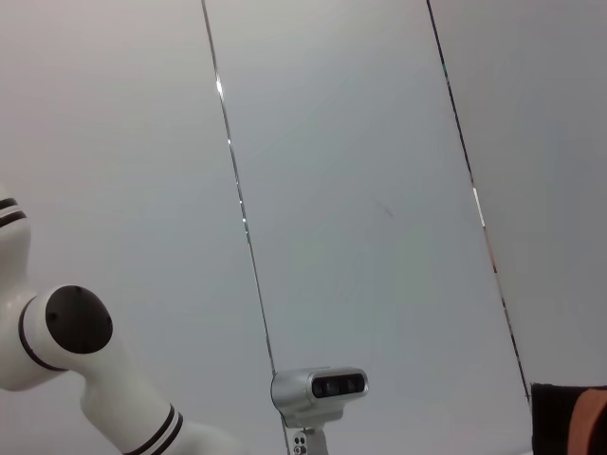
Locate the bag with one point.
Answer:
[569,417]

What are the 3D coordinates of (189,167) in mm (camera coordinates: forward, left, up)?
(912, 191, 98)

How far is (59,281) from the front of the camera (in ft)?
2.79

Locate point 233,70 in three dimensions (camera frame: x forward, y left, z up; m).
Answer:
(0.952, 0.126, 0.262)

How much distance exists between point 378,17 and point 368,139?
221 millimetres

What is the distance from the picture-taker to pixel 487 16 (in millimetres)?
909

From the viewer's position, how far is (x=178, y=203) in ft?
2.96

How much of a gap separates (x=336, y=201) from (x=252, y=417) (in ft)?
1.19

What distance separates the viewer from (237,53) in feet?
3.14

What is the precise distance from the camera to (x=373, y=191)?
3.151 feet

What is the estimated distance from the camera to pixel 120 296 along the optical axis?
34.02 inches

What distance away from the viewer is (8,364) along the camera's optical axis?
0.47 metres

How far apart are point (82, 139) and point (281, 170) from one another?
0.31 metres

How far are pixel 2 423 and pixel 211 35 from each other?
2.163ft

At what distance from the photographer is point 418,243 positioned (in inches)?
37.85
